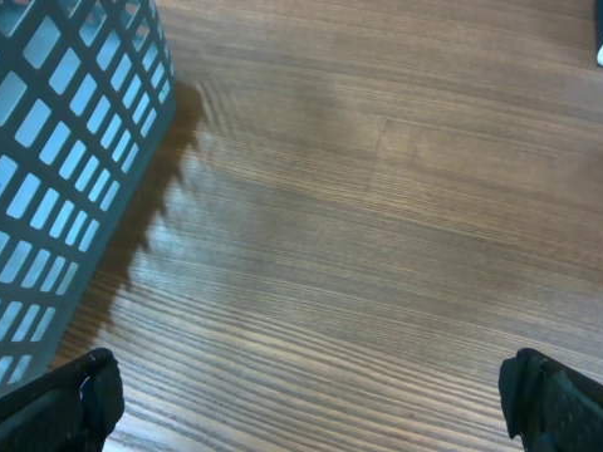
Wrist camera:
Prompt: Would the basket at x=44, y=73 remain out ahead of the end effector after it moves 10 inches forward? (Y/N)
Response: N.

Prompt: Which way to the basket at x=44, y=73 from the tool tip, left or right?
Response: Left.

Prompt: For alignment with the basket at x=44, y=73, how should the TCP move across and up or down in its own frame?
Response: Left by 5.8 inches and up by 2.0 inches.

